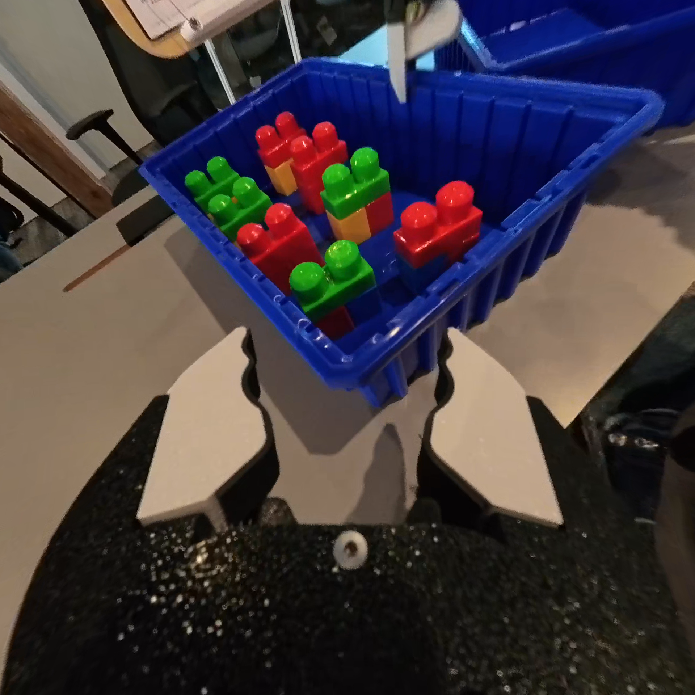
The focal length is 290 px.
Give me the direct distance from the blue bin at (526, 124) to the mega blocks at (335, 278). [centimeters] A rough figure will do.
Somewhere around 20 centimeters.
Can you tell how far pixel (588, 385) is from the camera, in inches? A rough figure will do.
Depth: 8 inches.
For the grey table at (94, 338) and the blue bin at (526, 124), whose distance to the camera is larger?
The grey table is the farther one.
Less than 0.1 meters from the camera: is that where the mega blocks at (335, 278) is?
Nope.
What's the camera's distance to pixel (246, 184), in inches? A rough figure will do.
Pixel (246, 184) sits about 12 inches away.
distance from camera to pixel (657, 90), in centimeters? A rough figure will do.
About 27 centimeters from the camera.
